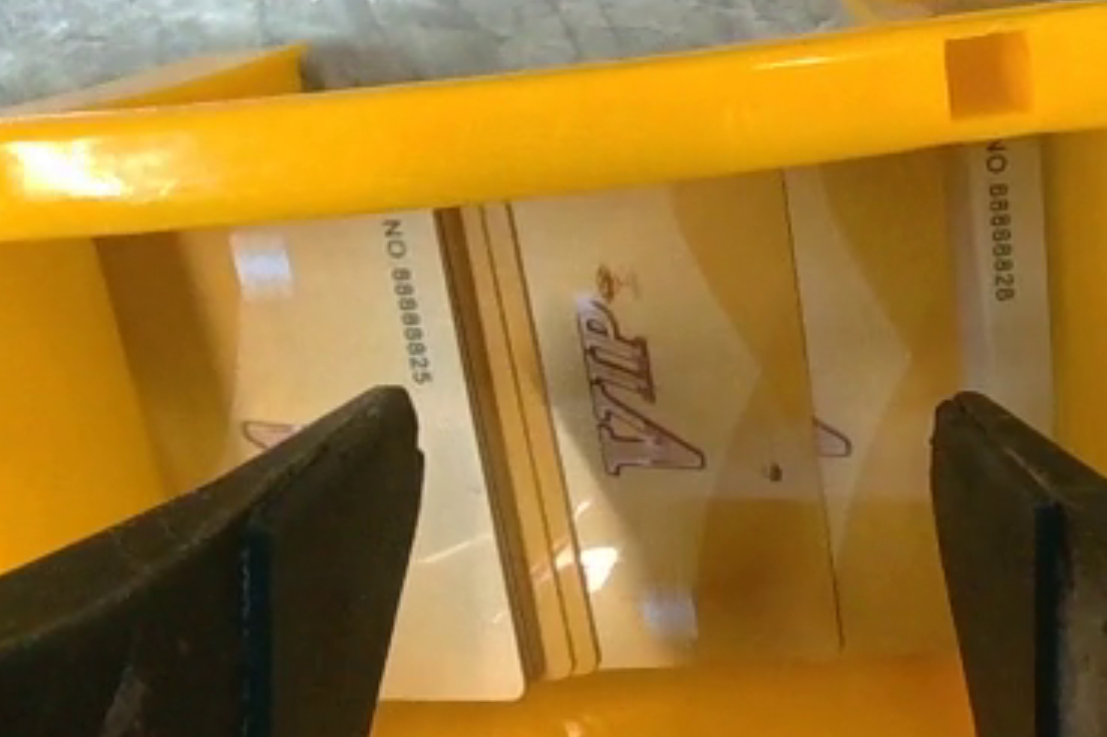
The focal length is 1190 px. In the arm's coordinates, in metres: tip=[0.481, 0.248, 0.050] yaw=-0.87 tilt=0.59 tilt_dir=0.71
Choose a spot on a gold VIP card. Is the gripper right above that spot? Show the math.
Gold VIP card: at (669, 320)
Where the gripper would land: (700, 337)
Offset right in the image ≈ -0.004 m
Offset up in the image ≈ 0.002 m
Image right, in the arm's axes = (cos(yaw), sin(yaw)) = (cos(-0.87), sin(-0.87)) = (0.645, -0.764)
Image up, in the arm's axes = (-sin(yaw), cos(yaw)) = (0.764, 0.645)
Move = offset right × image right + offset up × image up = -0.004 × (0.645, -0.764) + 0.002 × (0.764, 0.645) = (-0.001, 0.004) m
Target = tip + move = (0.481, 0.248) + (-0.001, 0.004) = (0.480, 0.252) m
Distance to move = √((-0.001)² + 0.004²) = 0.004 m
Lined up (within 0.02 m)? 0.004 < 0.02, so yes
